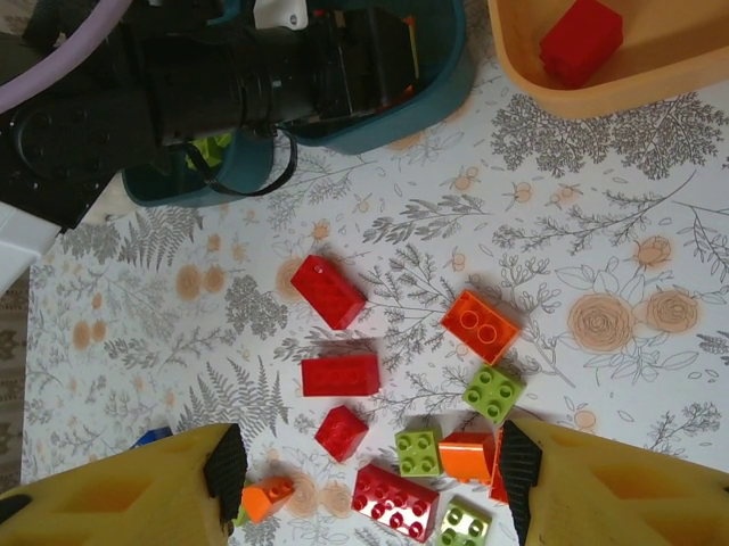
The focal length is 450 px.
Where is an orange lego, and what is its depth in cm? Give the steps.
Location: (472, 321)
Endpoints: (452, 305), (506, 348)
Apparent span = √((506 - 452)² + (348 - 305)²) = 69 px
Physical span ≈ 4.8 cm
Distance from the camera = focal length × physical span / apparent span = 450 × 4.8 / 69 = 31.3 cm
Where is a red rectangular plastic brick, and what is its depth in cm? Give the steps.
Location: (337, 302)
Endpoints: (301, 266), (353, 318)
Apparent span = √((353 - 301)² + (318 - 266)²) = 74 px
Physical span ≈ 6.6 cm
Distance from the camera = focal length × physical span / apparent span = 450 × 6.6 / 74 = 40.1 cm
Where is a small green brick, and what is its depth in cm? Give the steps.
Location: (492, 393)
Endpoints: (473, 378), (512, 406)
Apparent span = √((512 - 473)² + (406 - 378)²) = 48 px
Physical span ≈ 3.1 cm
Distance from the camera = focal length × physical span / apparent span = 450 × 3.1 / 48 = 29.1 cm
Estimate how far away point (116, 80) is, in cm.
19.6
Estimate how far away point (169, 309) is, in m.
0.504
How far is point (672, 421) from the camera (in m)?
0.271
